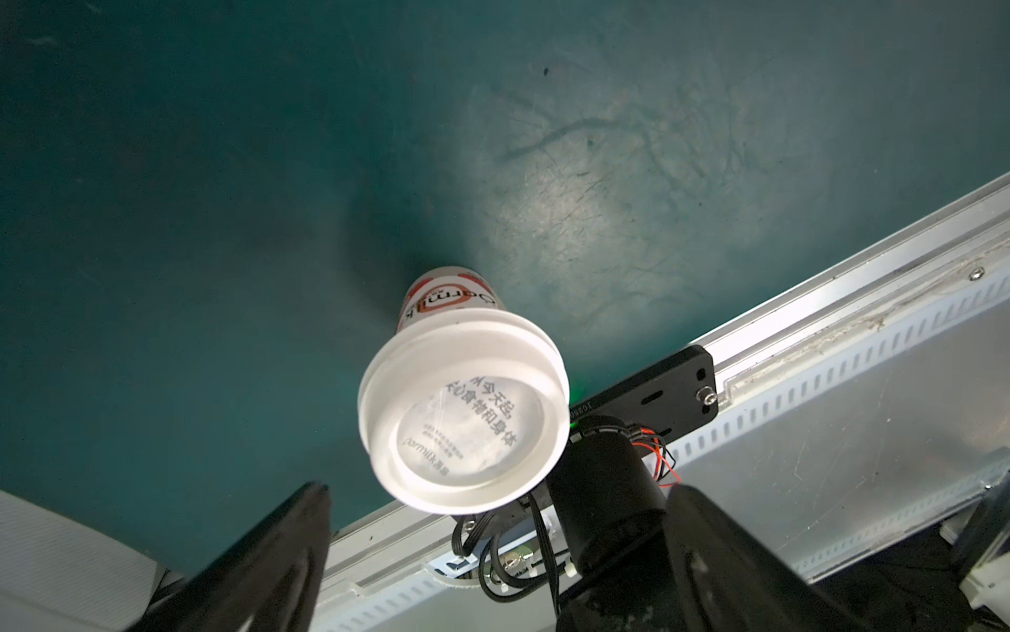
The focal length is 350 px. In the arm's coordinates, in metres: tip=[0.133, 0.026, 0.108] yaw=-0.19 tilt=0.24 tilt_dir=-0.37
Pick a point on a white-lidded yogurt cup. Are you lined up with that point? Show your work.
White-lidded yogurt cup: pixel (464, 385)
Where the gripper would land: (486, 448)
Gap right in the image ~ -0.006 m
Gap up in the image ~ 0.026 m
Image right, in the arm's axes = (cos(yaw), sin(yaw)) = (cos(-0.19), sin(-0.19)) = (0.982, -0.189)
Image up, in the arm's axes = (-sin(yaw), cos(yaw)) = (0.189, 0.982)
Move = gap right * image right + gap up * image up = -0.006 * (0.982, -0.189) + 0.026 * (0.189, 0.982) = (-0.001, 0.027) m
Target = tip + move = (0.133, 0.026) + (-0.001, 0.027) = (0.132, 0.053) m
Distance to move = sqrt((-0.001)**2 + 0.027**2) = 0.027 m
Lined up (within 0.02 m)? 0.027 >= 0.02, so no
